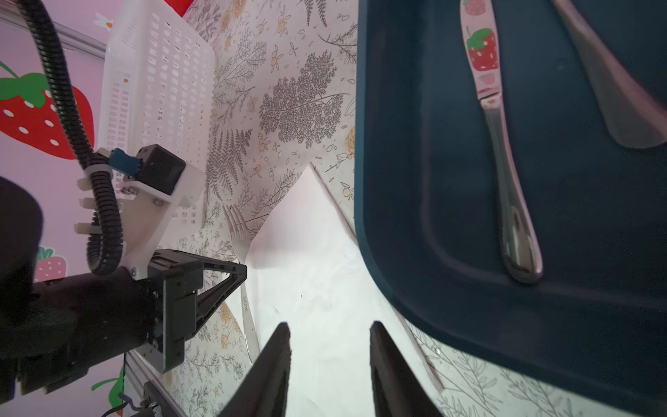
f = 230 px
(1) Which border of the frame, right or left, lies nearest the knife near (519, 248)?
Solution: right
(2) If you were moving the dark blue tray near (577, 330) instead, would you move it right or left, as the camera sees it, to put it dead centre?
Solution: left
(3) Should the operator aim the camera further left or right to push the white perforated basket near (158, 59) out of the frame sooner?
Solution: right
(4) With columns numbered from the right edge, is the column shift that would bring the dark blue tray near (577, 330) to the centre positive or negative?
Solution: positive
